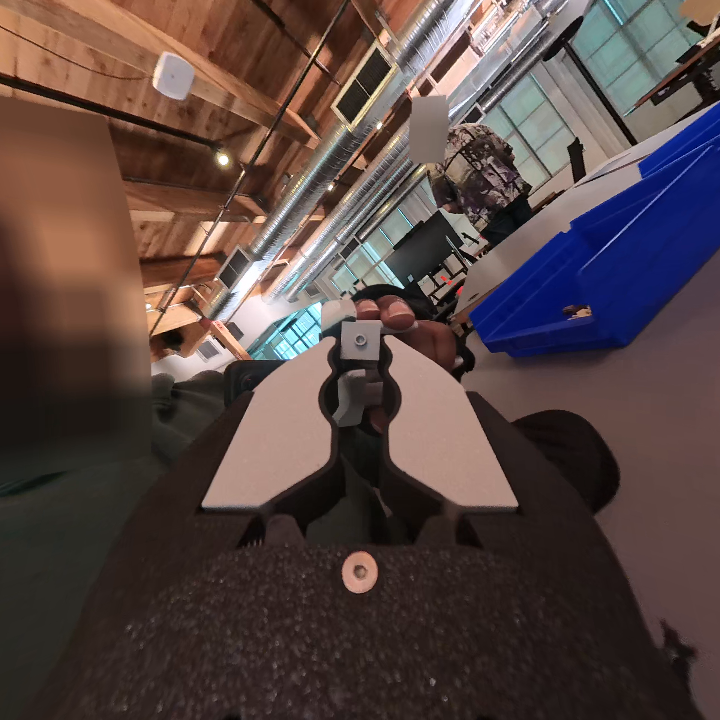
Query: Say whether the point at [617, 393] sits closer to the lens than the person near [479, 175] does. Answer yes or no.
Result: yes
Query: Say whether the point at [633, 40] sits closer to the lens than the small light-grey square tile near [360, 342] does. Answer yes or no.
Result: no
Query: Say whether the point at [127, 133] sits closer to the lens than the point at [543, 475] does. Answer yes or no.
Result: no
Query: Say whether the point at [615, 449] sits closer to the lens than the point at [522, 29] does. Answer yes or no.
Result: yes
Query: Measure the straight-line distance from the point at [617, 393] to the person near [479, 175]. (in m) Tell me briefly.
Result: Straight-line distance, the point at [617, 393] to the person near [479, 175]: 2.37 m.
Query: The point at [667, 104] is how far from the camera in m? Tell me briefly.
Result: Seen from the camera, the point at [667, 104] lies at a depth of 4.31 m.
